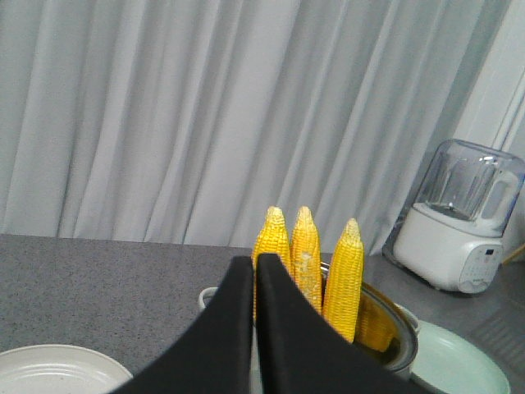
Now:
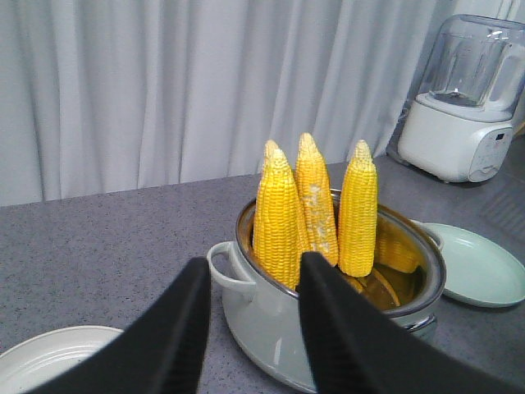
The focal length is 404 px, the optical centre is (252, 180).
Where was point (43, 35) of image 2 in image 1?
[97, 95]
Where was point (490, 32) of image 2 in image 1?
[483, 157]
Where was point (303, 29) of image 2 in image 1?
[315, 127]
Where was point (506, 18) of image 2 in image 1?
[500, 149]
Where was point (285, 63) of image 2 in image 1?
[296, 153]
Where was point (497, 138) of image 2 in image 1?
[487, 252]
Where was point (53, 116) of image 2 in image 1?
[87, 163]
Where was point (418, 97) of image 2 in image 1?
[415, 205]
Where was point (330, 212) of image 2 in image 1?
[317, 280]
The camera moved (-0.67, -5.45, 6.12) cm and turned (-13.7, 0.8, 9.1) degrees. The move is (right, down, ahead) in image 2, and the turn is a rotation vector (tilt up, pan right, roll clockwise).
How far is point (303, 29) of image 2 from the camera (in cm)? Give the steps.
Match in image 1: (315, 127)
Lens distortion: small
With the camera's turn undone = (315, 127) rotated by (13.7, -0.8, -9.1) degrees = (295, 14)
Shift in y = 14 - 29 = -15 px
Pixels from centre = 14 - 180 = -166 px
Depth = (focal length × move down - pixels from centre × move ahead) / shift = (404 × (-5.45) - (-166) × 6.12) / (-15) = (-2201.8 - (-1015.92)) / (-15) = -1185.88 / (-15) = 79.1 cm
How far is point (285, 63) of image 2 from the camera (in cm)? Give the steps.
Match in image 1: (296, 153)
Lens distortion: small
With the camera's turn undone = (296, 153) rotated by (13.7, -0.8, -9.1) degrees = (279, 46)
Shift in y = 46 - 63 = -17 px
Pixels from centre = 46 - 180 = -134 px
Depth = (focal length × move down - pixels from centre × move ahead) / shift = (404 × (-5.45) - (-134) × 6.12) / (-17) = (-2201.8 - (-820.08)) / (-17) = -1381.72 / (-17) = 81.3 cm
